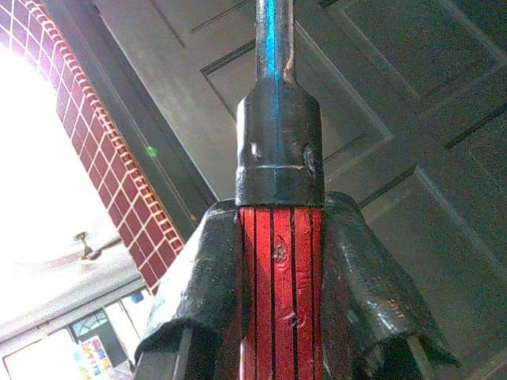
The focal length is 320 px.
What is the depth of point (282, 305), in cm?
7.7
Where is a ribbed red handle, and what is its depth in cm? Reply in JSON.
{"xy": [282, 344], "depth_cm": 7.7}
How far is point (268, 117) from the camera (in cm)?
8.2
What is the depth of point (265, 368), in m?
0.078
